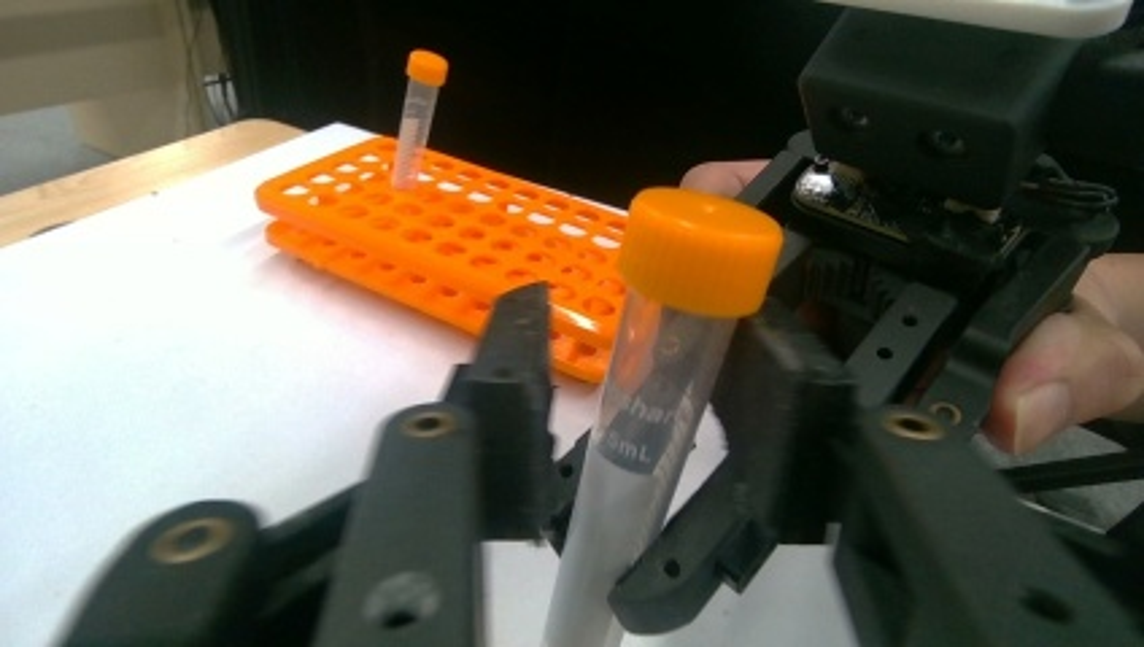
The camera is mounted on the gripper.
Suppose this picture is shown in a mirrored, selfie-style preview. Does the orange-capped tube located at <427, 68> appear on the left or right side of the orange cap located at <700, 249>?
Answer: right
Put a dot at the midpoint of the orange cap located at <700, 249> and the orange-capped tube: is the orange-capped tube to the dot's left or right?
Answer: left
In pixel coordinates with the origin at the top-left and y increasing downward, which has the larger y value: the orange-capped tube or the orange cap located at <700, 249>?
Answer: the orange cap
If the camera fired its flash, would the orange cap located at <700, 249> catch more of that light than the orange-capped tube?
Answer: yes
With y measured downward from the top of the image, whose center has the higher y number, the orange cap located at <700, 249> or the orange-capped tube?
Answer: the orange cap
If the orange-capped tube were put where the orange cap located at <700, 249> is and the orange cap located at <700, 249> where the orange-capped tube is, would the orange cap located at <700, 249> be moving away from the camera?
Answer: yes
